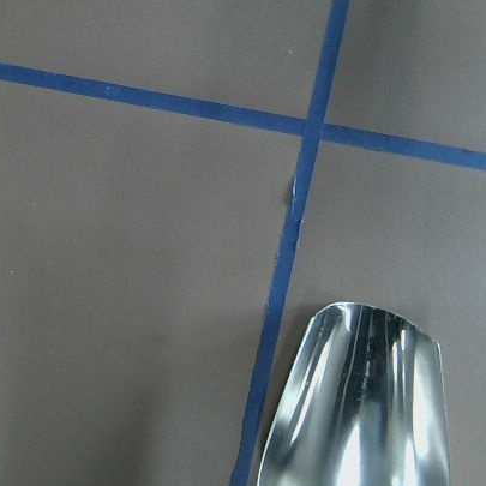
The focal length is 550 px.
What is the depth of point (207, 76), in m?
0.326
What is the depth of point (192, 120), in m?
0.326
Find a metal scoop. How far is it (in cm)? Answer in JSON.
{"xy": [355, 472], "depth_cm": 30.0}
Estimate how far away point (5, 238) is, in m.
0.334
